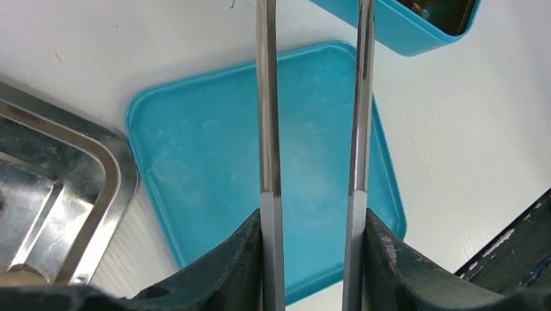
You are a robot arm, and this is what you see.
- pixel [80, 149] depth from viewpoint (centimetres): 27
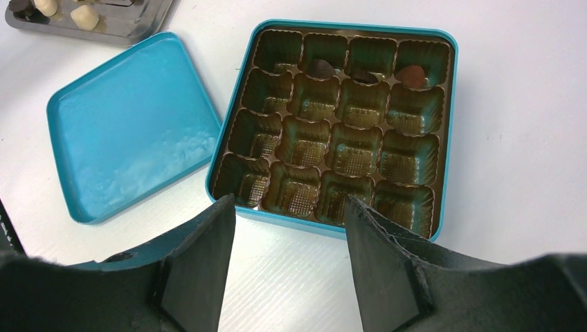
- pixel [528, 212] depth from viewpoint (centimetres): 25
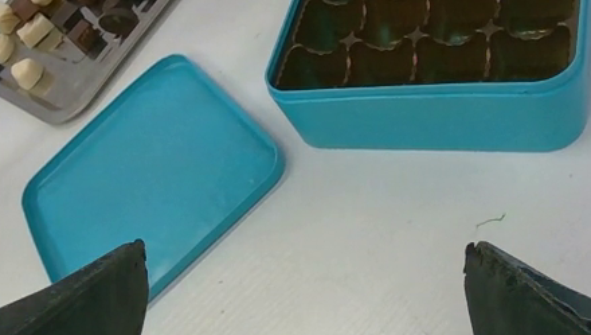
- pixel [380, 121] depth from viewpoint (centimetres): 35
